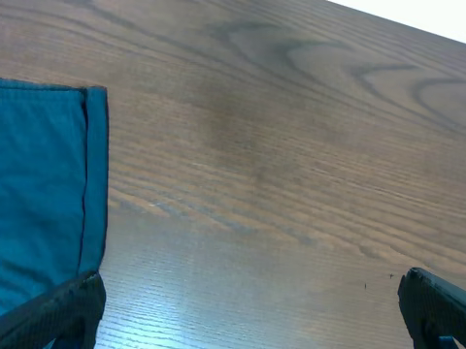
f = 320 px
the navy cloth at pixel (24, 129) along-axis distance ahead of gripper - 10.6 inches
the navy cloth at pixel (24, 129) lateral side relative to the gripper - Left
